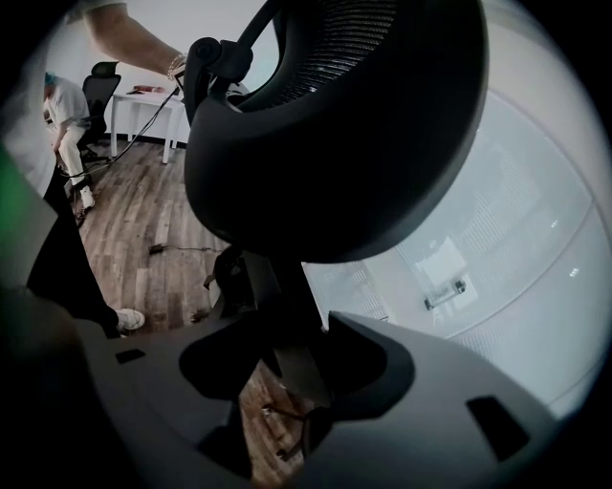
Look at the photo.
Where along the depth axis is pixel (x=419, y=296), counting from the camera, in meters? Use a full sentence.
The range from the camera to pixel (x=419, y=296) is 0.711 meters.
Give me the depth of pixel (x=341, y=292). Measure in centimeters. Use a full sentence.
The estimated depth of pixel (x=341, y=292) from the camera is 91.8 centimeters.
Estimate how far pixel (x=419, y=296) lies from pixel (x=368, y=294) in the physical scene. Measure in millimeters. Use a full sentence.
Measured point to point, pixel (x=368, y=294) and pixel (x=419, y=296) are 324 millimeters apart.
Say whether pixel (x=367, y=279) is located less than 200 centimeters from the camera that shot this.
yes
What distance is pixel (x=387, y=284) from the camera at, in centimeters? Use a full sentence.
The range from the camera to pixel (x=387, y=284) is 80.4 centimeters.
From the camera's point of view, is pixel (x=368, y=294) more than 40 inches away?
no
